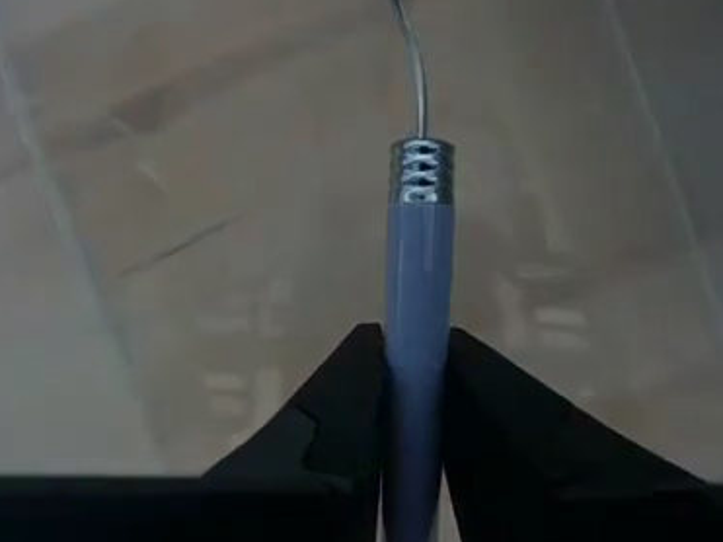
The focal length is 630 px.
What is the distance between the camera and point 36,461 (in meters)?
0.13

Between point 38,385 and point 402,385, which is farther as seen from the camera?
point 38,385

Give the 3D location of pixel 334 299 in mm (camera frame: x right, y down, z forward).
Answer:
(-5, 6, 125)

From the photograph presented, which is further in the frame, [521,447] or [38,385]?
[38,385]

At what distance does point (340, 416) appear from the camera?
7.2cm

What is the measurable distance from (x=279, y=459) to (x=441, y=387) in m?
0.04

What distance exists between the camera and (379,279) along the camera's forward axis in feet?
0.41

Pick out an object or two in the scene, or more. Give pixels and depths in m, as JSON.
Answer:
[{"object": "lavender handle", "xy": [414, 268], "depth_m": 0.089}]

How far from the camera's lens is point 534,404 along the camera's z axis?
0.08 m

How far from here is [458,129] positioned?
123 millimetres

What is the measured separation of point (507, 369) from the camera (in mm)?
88

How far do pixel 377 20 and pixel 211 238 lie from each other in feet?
0.18

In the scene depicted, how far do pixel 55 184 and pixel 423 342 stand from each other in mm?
82

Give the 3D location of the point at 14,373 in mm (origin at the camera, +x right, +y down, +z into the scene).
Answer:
(-70, 21, 127)

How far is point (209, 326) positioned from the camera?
0.13 meters

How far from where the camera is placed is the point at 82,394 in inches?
4.99

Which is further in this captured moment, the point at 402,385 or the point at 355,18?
the point at 355,18
